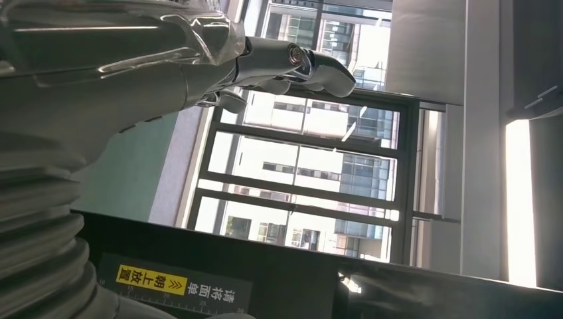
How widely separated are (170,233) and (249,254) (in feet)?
0.366

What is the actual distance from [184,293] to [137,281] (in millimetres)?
65

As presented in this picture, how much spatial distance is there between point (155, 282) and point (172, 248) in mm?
47

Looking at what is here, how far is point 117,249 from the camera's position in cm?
38.3

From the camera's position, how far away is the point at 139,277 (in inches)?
14.65

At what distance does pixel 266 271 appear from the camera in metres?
0.371

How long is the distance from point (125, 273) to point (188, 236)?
0.095 meters

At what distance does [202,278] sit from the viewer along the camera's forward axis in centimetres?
36.8

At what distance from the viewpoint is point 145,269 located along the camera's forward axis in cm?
37.5

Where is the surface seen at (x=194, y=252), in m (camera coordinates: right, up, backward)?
(-0.118, -0.120, -0.378)

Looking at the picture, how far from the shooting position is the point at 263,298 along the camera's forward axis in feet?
1.183

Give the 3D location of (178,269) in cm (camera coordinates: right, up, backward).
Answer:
(-13.7, -14.0, -37.3)

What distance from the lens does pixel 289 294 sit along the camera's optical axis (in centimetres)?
36.3

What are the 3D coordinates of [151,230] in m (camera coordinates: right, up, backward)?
(-0.179, -0.093, -0.389)

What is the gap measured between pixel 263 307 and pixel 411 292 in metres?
0.189

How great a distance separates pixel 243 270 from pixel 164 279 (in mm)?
104

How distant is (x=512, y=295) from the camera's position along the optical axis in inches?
14.21

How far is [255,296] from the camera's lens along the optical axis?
0.361 meters
